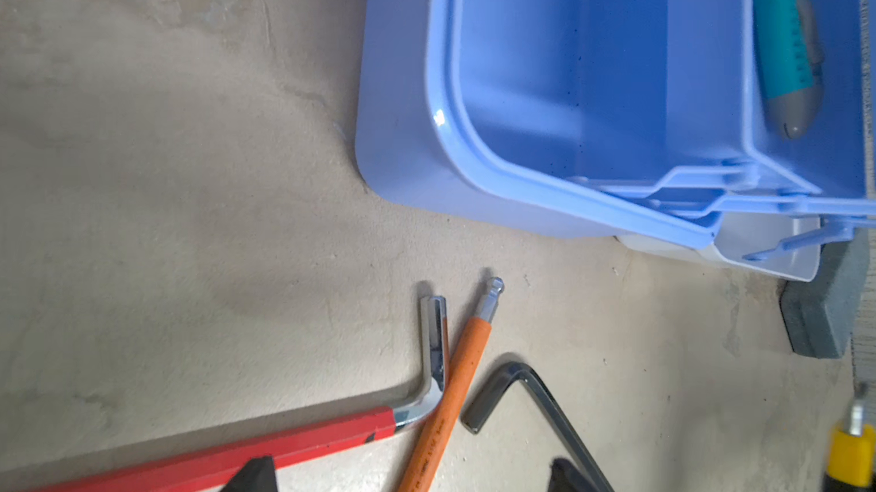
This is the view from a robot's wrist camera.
If horizontal pixel positions are counted from the image's left edge, is the red hex key at (147, 477)'s value smaller or larger than the gripper's?

smaller

With x increasing rightward in the image, would sorting the list [the orange hex key at (440, 423), the red hex key at (147, 477)] by descending x leave it unchanged?

yes

